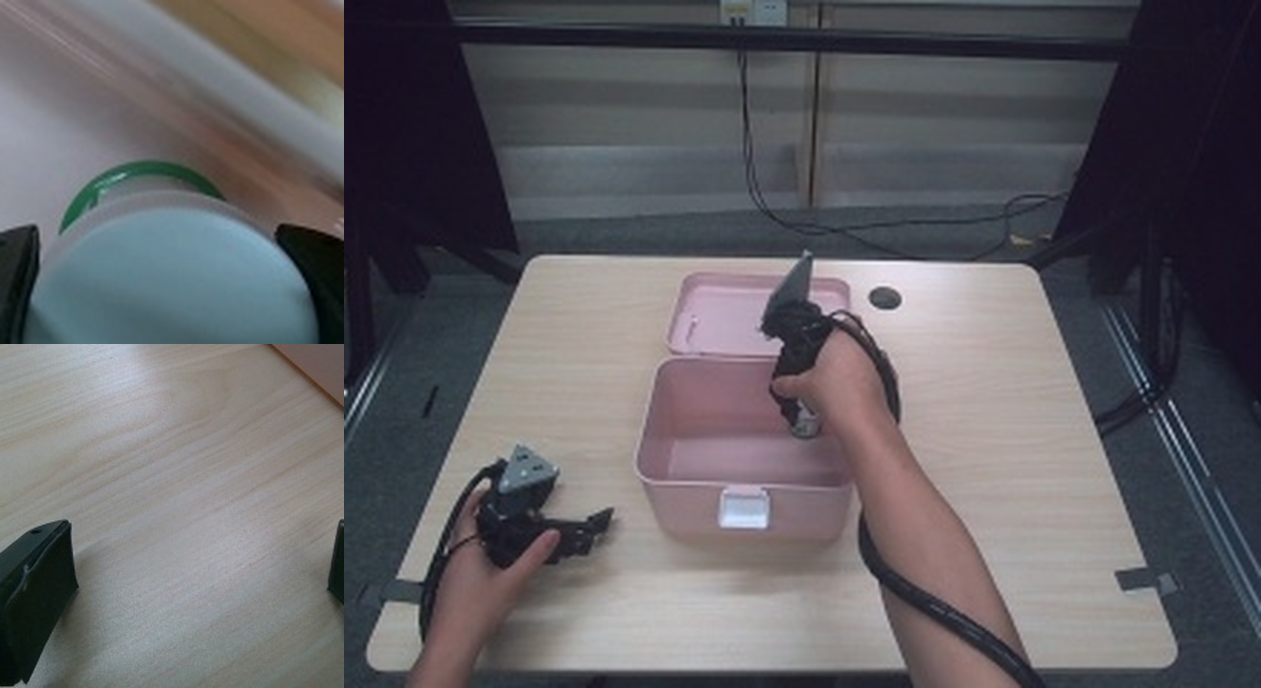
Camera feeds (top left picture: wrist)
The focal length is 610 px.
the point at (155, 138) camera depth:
18 cm.
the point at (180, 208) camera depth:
8 cm.
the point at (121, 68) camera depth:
17 cm.
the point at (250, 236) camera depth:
8 cm.
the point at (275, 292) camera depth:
8 cm.
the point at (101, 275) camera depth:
8 cm.
